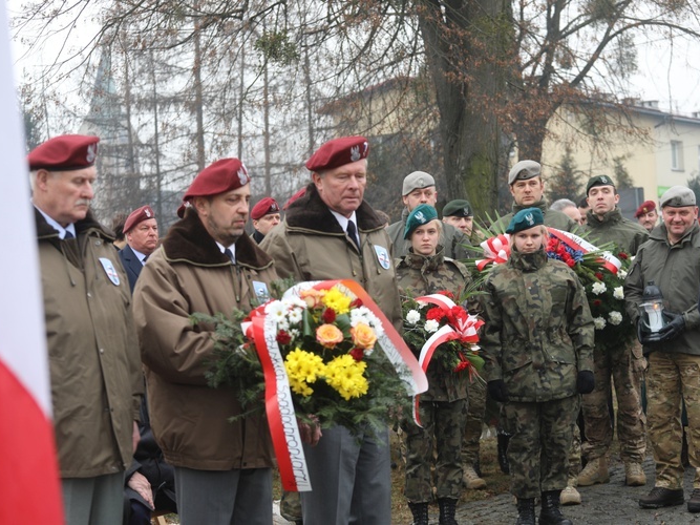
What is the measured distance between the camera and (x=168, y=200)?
30586mm

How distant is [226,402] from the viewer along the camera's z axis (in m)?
4.73

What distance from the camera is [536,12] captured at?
14.8m

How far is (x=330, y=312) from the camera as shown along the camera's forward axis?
4642 millimetres

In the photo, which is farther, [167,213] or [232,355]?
[167,213]

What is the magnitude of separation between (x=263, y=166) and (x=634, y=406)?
17.4 meters

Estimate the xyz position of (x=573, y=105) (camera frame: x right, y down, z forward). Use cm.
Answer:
(370, -259, 1710)

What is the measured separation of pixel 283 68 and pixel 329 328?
29.8ft

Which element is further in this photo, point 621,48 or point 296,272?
point 621,48

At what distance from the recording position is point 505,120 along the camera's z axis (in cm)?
1376

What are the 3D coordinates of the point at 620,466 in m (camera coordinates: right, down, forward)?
(2.55, 1.93, 9.75)

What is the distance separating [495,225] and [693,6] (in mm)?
7719

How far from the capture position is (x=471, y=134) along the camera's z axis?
44.9ft

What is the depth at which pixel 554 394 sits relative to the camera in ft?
24.2

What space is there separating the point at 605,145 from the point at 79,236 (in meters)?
16.2

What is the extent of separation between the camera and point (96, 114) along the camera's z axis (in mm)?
14162

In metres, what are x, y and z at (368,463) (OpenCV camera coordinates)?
(0.10, 1.08, 5.56)

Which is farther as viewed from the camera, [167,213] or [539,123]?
[167,213]

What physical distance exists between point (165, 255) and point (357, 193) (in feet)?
4.13

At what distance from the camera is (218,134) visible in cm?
1413

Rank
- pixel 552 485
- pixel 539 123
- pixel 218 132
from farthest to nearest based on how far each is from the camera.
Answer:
pixel 539 123
pixel 218 132
pixel 552 485

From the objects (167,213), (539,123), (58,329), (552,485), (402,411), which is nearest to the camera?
(58,329)

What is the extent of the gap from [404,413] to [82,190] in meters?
1.83
